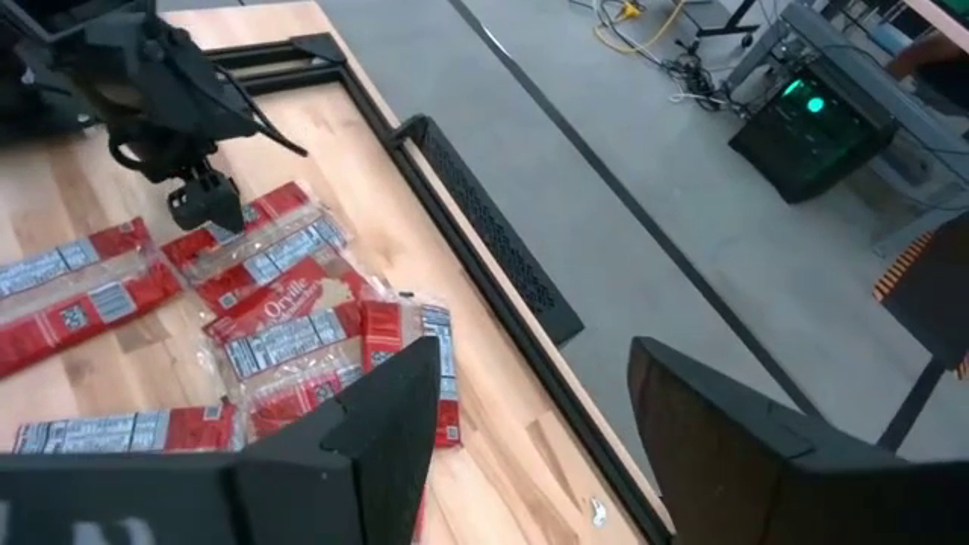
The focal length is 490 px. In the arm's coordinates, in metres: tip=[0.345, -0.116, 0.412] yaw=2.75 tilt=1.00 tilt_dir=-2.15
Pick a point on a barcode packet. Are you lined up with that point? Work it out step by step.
Barcode packet: at (186, 429)
Spot straight below the gripper: below the picture
Gap right in the picture ≈ -0.173 m
Gap up in the picture ≈ 0.082 m
Picture right, in the arm's axes = (cos(yaw), sin(yaw)) = (cos(2.75), sin(2.75)) = (-0.924, 0.382)
Picture up, in the arm's axes = (-sin(yaw), cos(yaw)) = (-0.382, -0.924)
Move = gap right * picture right + gap up * picture up = -0.173 * (-0.924, 0.382) + 0.082 * (-0.382, -0.924) = (0.129, -0.142) m
Target = tip + move = (0.345, -0.116) + (0.129, -0.142) = (0.474, -0.258) m
Length of the move = sqrt(0.129^2 + (-0.142)^2) = 0.192 m
Lined up (within 0.02 m)? 0.192 >= 0.02, so no
